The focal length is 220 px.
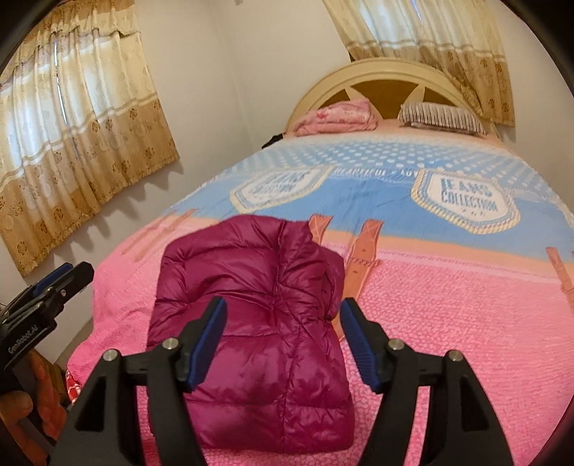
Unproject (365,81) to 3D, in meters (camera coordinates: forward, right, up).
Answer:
(1.305, 0.670, 1.311)

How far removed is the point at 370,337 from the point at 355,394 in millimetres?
161

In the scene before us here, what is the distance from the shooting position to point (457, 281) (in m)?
0.25

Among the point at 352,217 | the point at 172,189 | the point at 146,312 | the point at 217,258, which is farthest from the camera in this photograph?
the point at 172,189

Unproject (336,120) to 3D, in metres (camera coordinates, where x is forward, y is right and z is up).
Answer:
(1.259, 0.367, 0.829)

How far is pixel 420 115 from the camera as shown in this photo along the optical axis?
1.05m

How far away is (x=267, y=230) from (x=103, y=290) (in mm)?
528

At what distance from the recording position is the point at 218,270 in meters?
0.26

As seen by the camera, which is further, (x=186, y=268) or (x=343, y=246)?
(x=343, y=246)

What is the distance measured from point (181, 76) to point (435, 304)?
2.22m

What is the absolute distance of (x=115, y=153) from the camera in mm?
1079

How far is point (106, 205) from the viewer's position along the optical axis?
3.810 feet

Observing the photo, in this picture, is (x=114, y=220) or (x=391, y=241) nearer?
(x=391, y=241)

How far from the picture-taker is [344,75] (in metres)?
1.35

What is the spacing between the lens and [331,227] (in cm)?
43.6

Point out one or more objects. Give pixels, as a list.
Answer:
- bedspread (466, 323)

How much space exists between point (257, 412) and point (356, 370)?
0.399 ft

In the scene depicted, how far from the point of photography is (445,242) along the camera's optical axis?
31.9 centimetres
